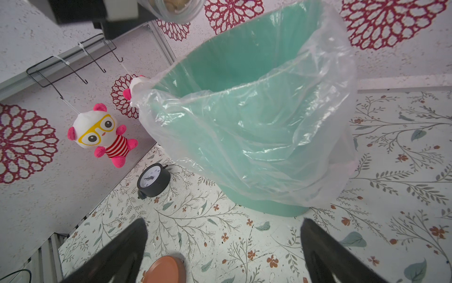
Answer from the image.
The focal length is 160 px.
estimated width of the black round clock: 9.8 cm
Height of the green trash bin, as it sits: 27.1 cm
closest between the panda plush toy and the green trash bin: the green trash bin
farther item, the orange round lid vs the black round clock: the black round clock
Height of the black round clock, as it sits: 3.9 cm
